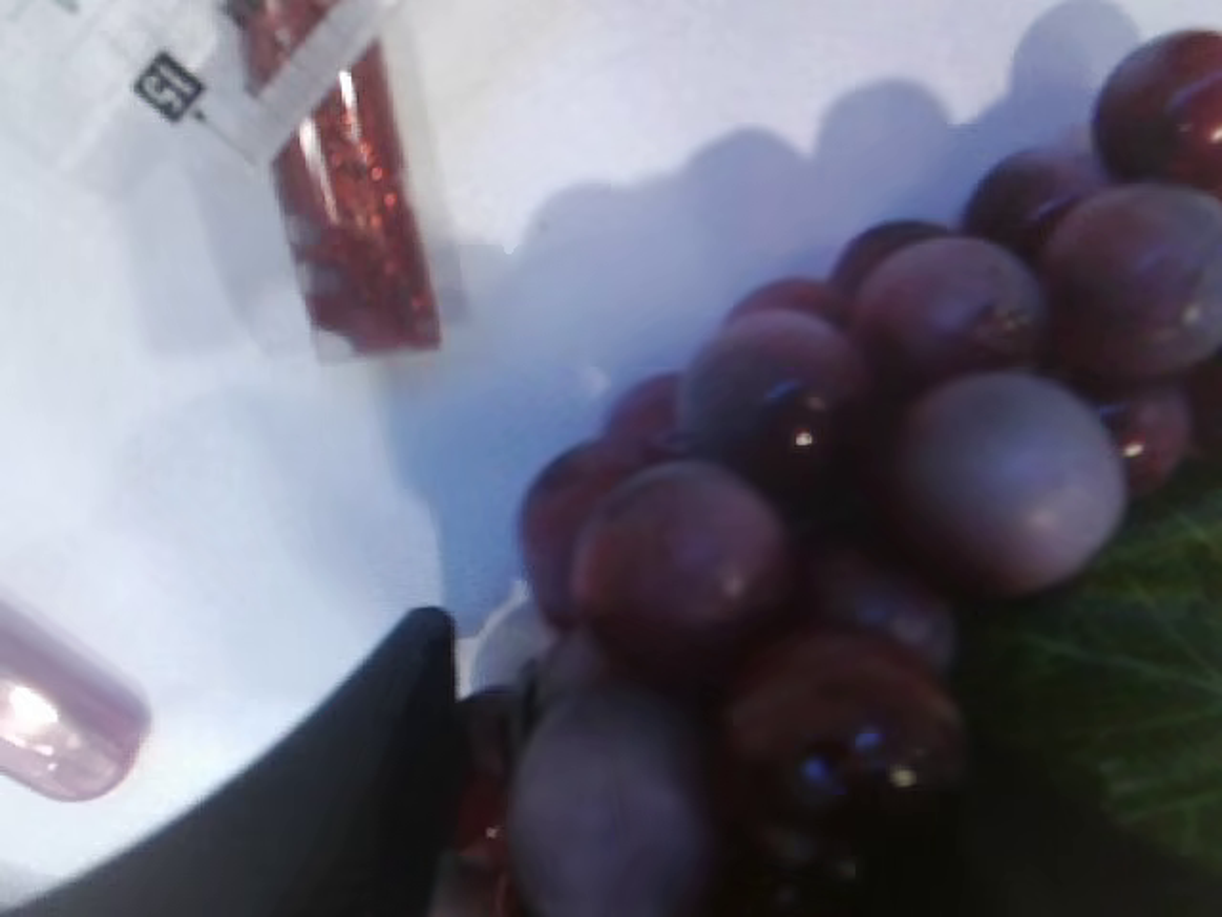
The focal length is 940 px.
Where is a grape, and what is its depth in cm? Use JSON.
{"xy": [1007, 467], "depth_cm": 7.8}
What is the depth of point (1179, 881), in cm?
6.5
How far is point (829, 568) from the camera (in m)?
0.084
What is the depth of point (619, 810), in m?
0.073
